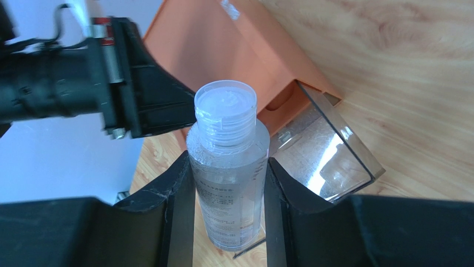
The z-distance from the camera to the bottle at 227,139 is 10.4cm.
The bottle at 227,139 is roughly 3.9cm across.
